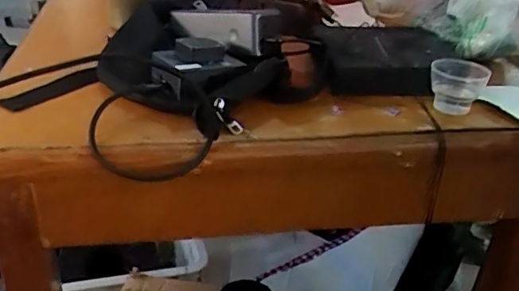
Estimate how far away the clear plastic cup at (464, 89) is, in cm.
55.7
